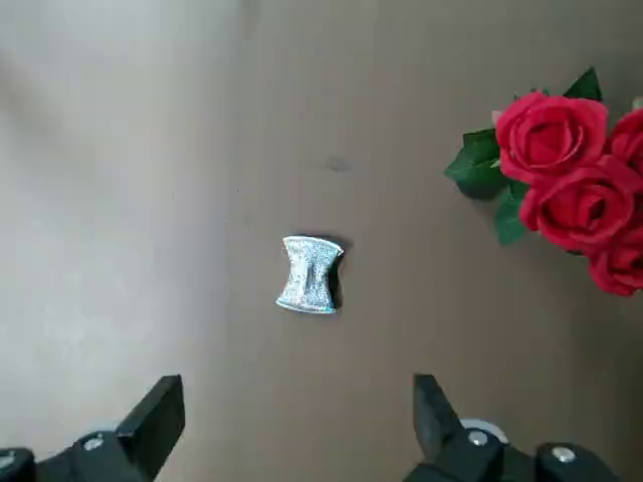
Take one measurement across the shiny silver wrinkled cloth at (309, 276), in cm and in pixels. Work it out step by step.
Real size: about 11.7 cm
Opposite edges: (305, 311), (314, 237)
Apparent size = sqrt((314 - 305)^2 + (311 - 237)^2) = 75 px
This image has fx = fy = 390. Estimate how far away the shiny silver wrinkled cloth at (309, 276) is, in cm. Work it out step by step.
Depth = focal length * real size / apparent size = 390 * 11.7 / 75 = 60.8 cm
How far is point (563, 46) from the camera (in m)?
0.58
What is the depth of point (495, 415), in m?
0.63
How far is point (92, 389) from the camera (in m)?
0.64
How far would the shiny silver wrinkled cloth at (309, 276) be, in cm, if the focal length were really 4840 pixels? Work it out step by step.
Depth = focal length * real size / apparent size = 4840 * 11.7 / 75 = 755.0 cm
